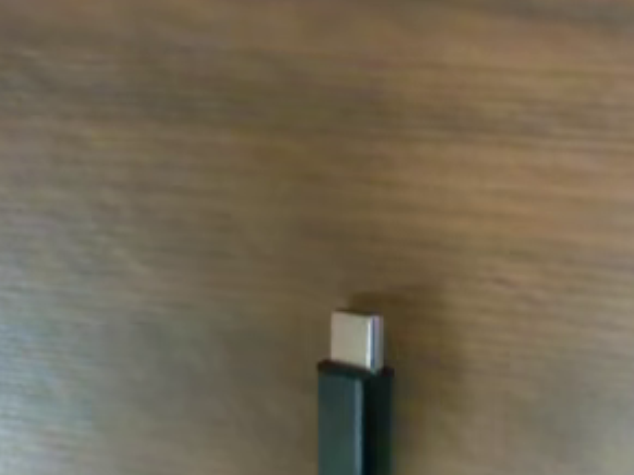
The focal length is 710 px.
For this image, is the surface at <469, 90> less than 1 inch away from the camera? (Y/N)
N
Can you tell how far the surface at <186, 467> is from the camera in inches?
4.0
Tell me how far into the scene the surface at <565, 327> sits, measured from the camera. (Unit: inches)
3.5
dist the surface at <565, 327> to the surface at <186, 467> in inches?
2.2
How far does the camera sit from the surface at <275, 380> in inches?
3.8
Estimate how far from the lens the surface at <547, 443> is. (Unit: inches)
3.6
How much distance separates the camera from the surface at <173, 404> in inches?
4.0
